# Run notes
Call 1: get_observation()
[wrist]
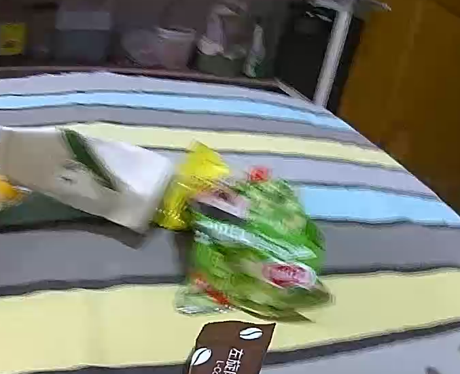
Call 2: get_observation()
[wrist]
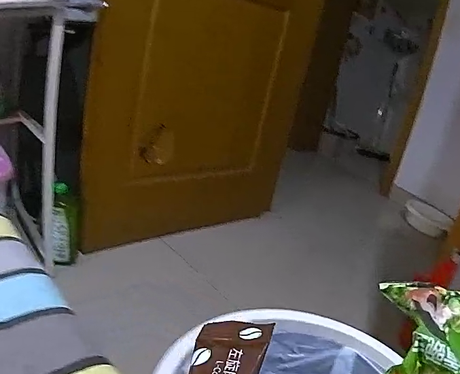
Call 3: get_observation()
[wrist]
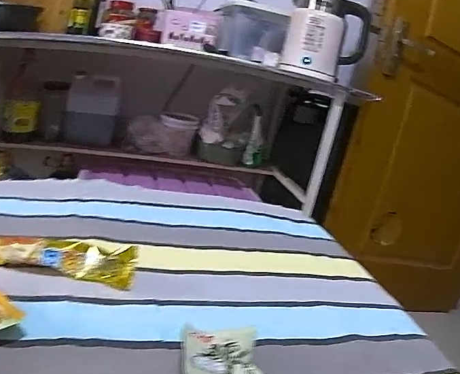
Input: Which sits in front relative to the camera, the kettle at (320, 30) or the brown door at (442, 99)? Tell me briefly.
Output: The kettle, I think.
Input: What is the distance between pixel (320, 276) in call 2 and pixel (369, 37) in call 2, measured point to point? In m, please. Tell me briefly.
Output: About 2.540 m, straight-line.
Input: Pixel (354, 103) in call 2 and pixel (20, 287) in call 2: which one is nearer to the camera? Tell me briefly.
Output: The nearer one is pixel (20, 287) in call 2.
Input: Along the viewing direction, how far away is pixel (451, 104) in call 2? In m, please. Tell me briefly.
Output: Somewhere near 2.212 m.
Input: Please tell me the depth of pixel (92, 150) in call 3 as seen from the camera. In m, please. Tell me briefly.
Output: Maybe 1.219 m.
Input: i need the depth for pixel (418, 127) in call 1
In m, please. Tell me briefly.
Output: Looks like 1.314 m.
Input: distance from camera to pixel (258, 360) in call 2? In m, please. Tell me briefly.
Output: Maybe 0.125 m.
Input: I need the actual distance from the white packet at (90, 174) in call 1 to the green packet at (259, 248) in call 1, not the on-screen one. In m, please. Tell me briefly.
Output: Straight line: 0.086 m.
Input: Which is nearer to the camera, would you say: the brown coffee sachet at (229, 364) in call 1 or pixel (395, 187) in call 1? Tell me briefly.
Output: The brown coffee sachet at (229, 364) in call 1 is nearer the lens.
